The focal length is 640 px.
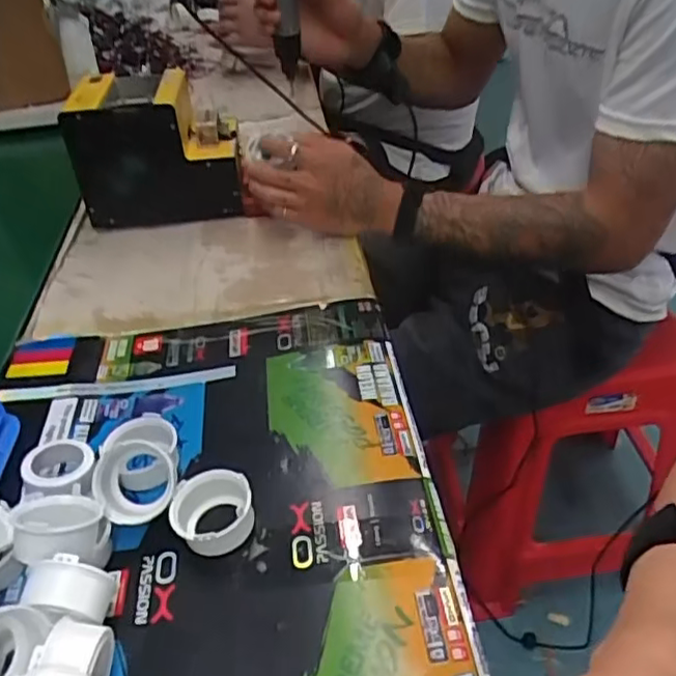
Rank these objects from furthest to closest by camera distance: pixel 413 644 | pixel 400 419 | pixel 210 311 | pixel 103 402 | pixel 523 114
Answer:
pixel 523 114, pixel 210 311, pixel 103 402, pixel 400 419, pixel 413 644

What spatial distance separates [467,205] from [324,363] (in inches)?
8.87

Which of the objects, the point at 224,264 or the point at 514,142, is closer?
the point at 224,264

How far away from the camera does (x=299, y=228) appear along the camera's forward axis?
71.2 centimetres

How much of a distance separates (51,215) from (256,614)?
104.9 centimetres

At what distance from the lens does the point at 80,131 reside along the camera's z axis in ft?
2.325

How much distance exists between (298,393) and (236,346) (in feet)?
0.314

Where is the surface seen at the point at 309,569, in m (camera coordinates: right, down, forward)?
(-0.018, 0.147, 0.406)

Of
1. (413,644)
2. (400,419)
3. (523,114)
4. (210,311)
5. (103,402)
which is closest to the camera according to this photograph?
(413,644)

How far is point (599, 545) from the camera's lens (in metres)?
1.035

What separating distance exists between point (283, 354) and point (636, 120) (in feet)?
1.223

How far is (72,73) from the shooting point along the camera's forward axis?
86.8cm

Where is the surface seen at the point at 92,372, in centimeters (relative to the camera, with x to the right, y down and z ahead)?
(-21.9, 3.1, 57.3)

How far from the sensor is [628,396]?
2.873 ft

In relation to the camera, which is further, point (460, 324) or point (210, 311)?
point (460, 324)

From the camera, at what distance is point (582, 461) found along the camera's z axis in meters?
1.283

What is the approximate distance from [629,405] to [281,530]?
24.74 inches

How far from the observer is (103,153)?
72.4cm

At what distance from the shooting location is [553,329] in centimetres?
75.6

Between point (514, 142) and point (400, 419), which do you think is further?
point (514, 142)

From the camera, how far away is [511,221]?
1.998ft

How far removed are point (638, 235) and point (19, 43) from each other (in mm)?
996

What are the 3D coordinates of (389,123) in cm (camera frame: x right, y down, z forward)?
(10.0, -41.7, 125.2)
